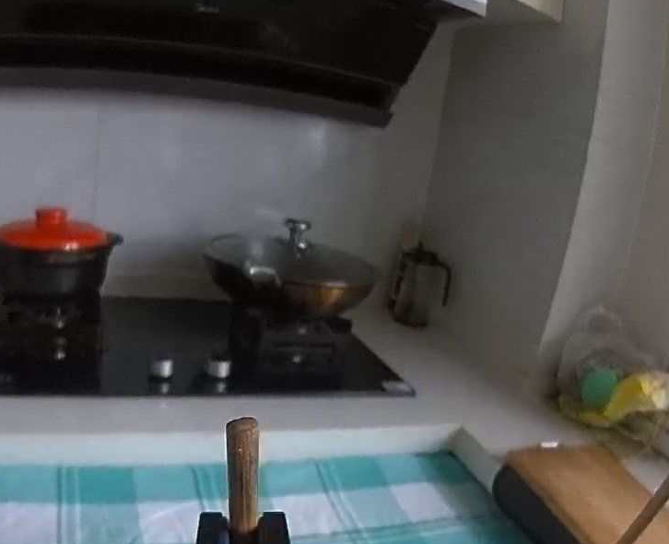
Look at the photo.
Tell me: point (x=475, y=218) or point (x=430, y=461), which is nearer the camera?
point (x=430, y=461)
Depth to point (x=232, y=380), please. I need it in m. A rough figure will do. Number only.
0.87
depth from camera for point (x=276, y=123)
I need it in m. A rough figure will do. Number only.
1.23
